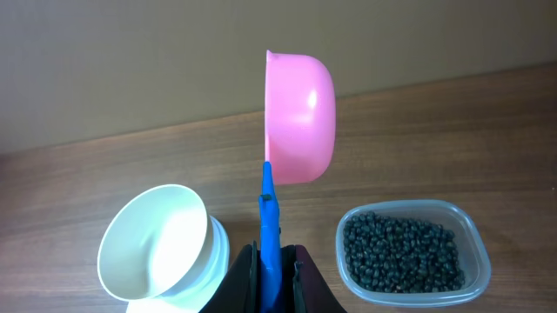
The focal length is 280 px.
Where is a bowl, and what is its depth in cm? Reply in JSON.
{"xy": [436, 211], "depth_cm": 35.4}
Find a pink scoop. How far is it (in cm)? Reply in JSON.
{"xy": [300, 113], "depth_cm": 13.2}
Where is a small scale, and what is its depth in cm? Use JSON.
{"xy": [196, 298], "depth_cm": 40.6}
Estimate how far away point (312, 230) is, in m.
0.446
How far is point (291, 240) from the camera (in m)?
0.446
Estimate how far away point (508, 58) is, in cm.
52.0
